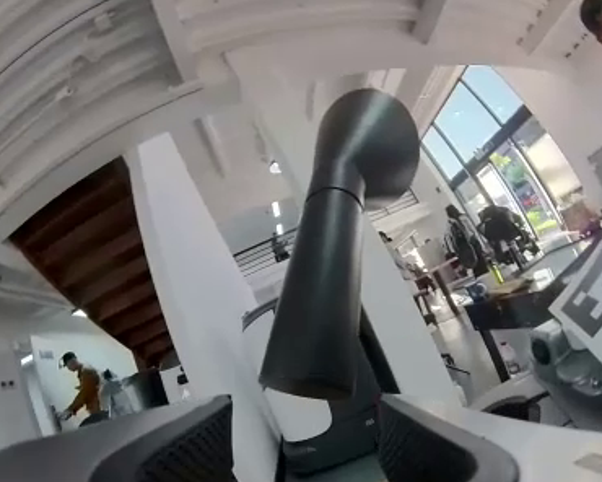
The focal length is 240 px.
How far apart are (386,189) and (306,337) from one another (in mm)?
179

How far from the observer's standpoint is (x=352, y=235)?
150mm

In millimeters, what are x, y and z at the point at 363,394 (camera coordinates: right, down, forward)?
(345, 836, 1154)

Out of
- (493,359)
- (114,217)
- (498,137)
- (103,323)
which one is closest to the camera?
(493,359)

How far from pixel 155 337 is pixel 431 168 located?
8.136 metres

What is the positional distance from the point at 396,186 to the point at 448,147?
781.2 cm

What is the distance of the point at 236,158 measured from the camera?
6099mm

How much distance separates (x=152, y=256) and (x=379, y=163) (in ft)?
4.521

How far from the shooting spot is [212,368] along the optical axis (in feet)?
3.784

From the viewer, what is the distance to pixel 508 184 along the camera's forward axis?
5002mm

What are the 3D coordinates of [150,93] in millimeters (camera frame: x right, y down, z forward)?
(-955, -974, 1366)

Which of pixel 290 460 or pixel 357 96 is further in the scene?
pixel 290 460

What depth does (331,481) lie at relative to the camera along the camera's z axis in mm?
929

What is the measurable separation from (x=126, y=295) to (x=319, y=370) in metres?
2.963

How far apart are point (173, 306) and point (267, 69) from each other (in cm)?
151.7

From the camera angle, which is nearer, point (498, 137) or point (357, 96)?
point (357, 96)

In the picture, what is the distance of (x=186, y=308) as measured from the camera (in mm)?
1228

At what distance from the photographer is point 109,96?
1357mm

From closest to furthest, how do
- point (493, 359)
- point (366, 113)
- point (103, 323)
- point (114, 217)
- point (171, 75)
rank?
point (366, 113)
point (493, 359)
point (171, 75)
point (114, 217)
point (103, 323)

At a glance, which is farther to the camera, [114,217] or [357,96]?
[114,217]

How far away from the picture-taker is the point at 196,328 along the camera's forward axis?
4.007ft

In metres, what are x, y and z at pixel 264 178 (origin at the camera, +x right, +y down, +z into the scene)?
(-0.934, -1.618, 6.300)

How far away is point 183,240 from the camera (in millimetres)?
1743
